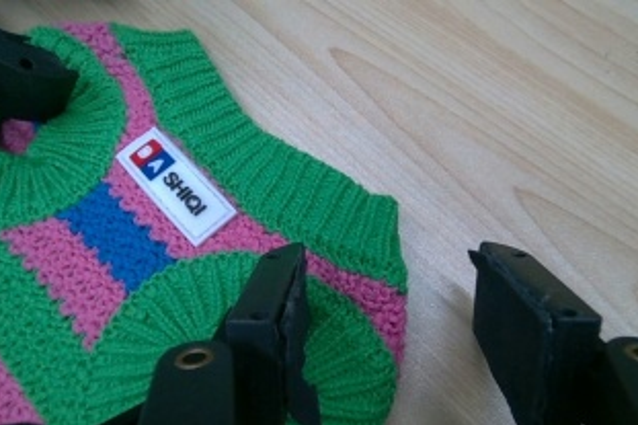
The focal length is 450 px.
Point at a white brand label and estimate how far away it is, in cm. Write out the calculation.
Position in the image: (181, 189)
Endpoints: (157, 202), (196, 166)
Size in the image = √((196 - 157)² + (202 - 166)²) = 53 px
True size ≈ 1.4 cm
Depth = focal length · true size / size in the image = 450 · 1.4 / 53 = 11.9 cm
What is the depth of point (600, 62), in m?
0.15
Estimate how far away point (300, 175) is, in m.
0.11
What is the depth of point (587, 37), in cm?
15.0
